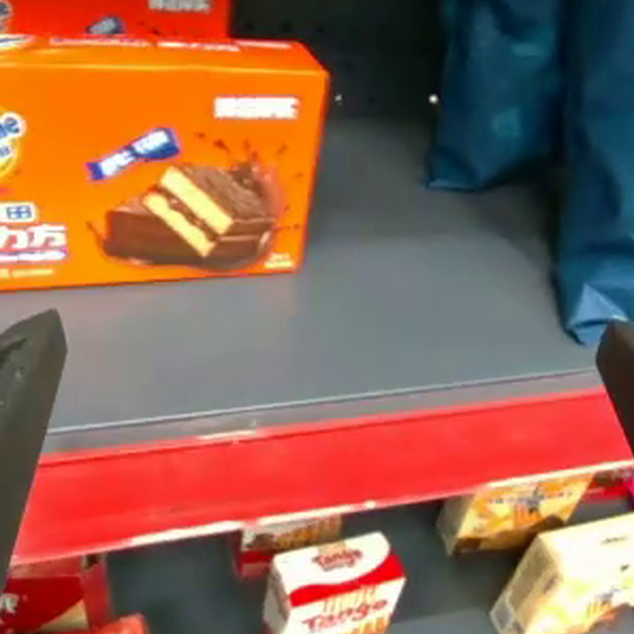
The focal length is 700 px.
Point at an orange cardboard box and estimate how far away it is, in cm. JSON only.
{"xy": [97, 156], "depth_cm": 29.0}
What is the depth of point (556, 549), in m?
0.57
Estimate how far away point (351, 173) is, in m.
0.45
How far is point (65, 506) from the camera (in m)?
0.26
